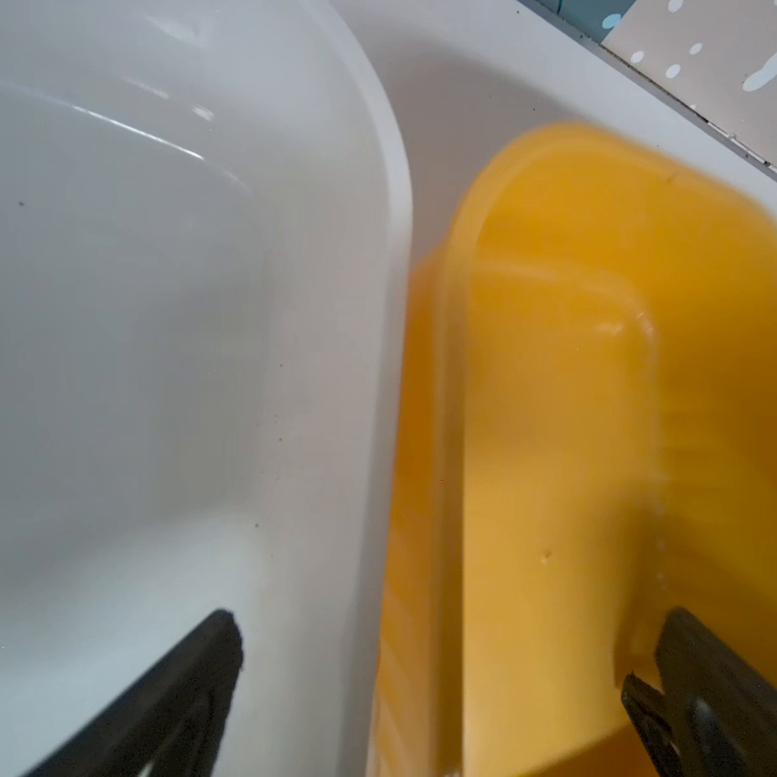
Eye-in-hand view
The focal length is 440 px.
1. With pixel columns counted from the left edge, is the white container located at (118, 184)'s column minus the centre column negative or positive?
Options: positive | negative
negative
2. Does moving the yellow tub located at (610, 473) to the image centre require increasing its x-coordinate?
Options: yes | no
no
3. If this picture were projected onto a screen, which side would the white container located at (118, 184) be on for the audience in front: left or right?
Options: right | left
left
